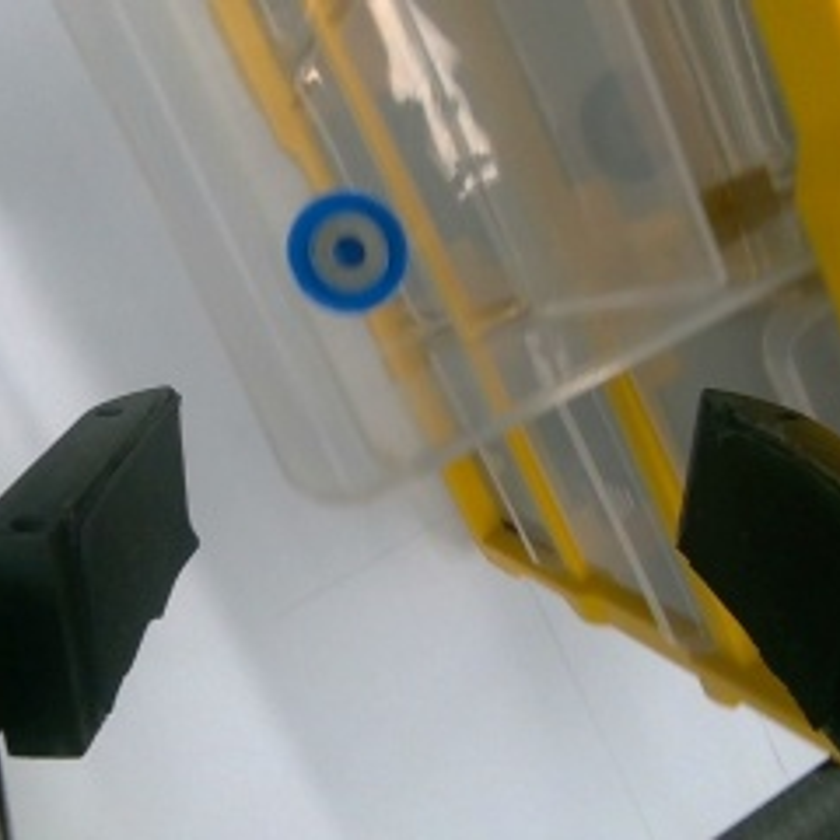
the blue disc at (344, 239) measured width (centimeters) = 2.8
